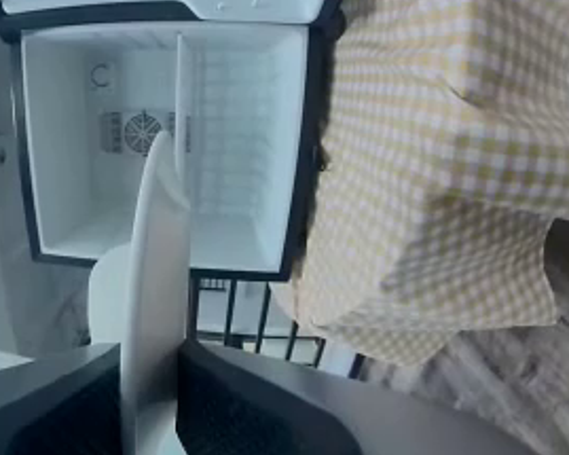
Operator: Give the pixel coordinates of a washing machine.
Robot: Not in frame
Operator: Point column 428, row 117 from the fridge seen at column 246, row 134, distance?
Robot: Approx. 43.1cm
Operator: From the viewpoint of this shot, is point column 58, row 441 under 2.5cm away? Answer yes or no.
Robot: No
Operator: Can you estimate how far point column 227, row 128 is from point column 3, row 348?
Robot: Approx. 204.5cm
